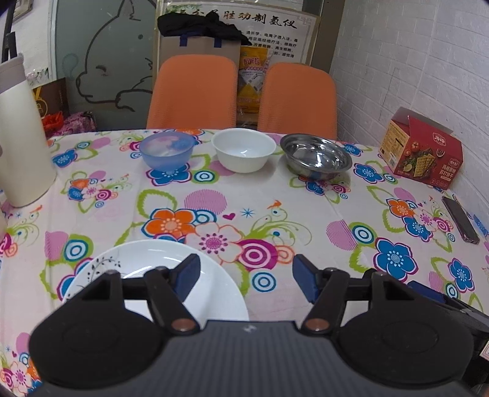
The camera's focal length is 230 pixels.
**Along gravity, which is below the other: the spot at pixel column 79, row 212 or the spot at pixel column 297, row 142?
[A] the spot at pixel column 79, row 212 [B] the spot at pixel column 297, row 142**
A

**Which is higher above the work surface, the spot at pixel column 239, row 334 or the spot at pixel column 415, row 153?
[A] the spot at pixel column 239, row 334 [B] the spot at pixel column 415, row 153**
A

